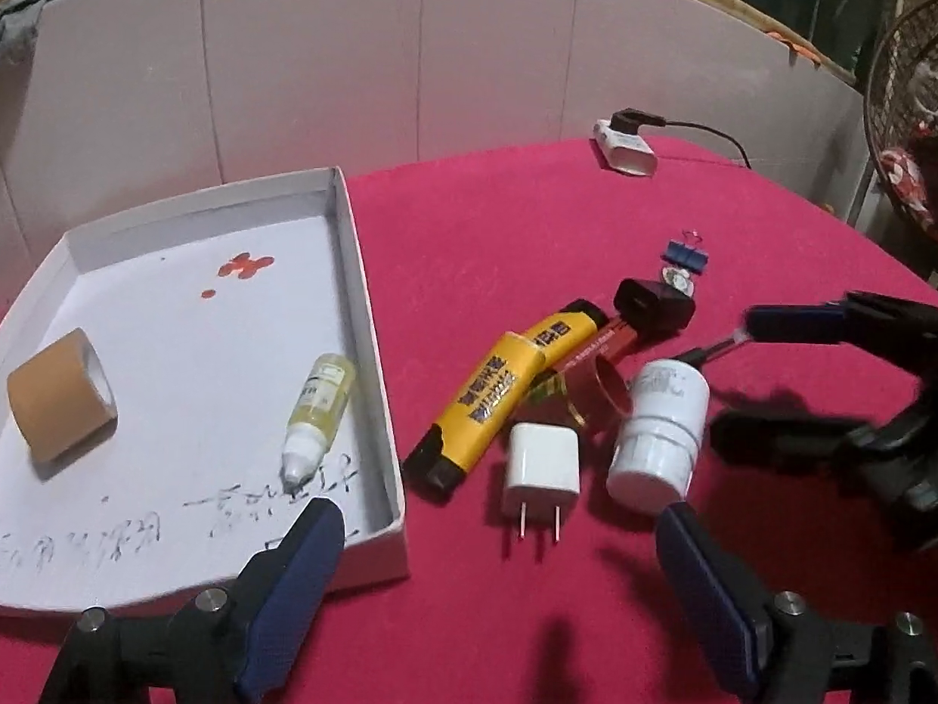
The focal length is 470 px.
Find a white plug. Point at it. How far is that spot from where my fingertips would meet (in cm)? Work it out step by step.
Where the fingertips would meet: at (496, 512), depth ~ 13.1 cm
White plug: at (542, 470), depth ~ 16.2 cm
Ahead = object depth - fingertip depth = 16.2 - 13.1 = 3.1 cm
Right of the fingertips ~ 1.6 cm
Down from the fingertips ~ -0.7 cm
Total distance = sqrt(ahead**2 + right**2 + down**2) = sqrt(3.1**2 + 1.6**2 + (-0.7)**2) = 3.6 cm
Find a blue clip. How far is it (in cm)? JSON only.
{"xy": [687, 262], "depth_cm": 31.5}
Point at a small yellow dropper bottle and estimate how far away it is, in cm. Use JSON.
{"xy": [319, 414], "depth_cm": 17.7}
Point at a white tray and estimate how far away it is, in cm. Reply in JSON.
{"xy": [363, 320], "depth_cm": 20.0}
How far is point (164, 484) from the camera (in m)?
0.162
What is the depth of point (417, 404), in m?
0.211
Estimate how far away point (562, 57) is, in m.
0.434
